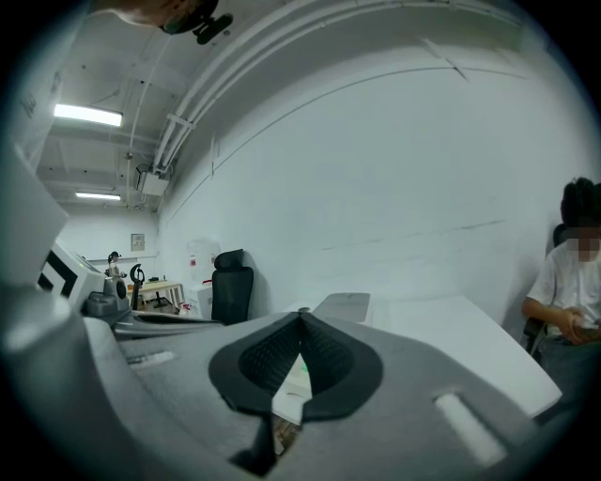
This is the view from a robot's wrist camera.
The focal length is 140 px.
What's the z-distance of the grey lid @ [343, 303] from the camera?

20.6 in.

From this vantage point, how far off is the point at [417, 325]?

14.4 in.

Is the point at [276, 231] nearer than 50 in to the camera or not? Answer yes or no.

Yes.

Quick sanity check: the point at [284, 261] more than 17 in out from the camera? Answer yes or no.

Yes.

